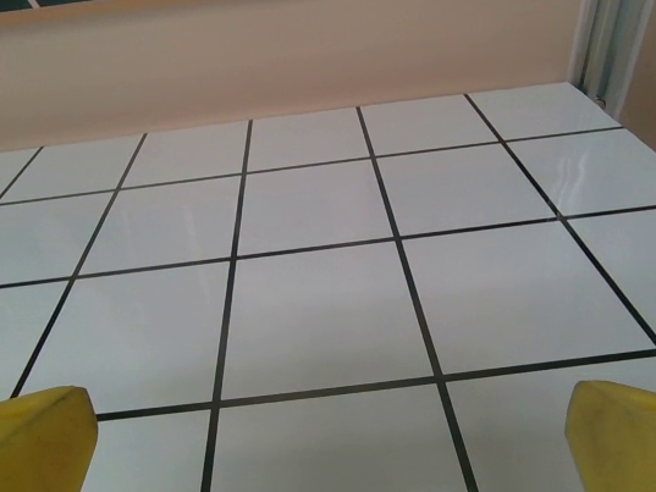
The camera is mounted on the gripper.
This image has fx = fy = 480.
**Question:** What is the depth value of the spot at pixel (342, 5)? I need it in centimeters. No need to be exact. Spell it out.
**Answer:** Forty-three centimetres.

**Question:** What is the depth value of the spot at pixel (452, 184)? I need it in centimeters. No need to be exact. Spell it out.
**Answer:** Thirty-three centimetres.

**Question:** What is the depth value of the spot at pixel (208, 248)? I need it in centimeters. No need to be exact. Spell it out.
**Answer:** Thirty centimetres.

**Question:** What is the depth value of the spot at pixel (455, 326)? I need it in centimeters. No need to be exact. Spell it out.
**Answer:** Twenty-four centimetres.

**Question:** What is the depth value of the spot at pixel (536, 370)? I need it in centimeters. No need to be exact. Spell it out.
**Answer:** Twenty-two centimetres.

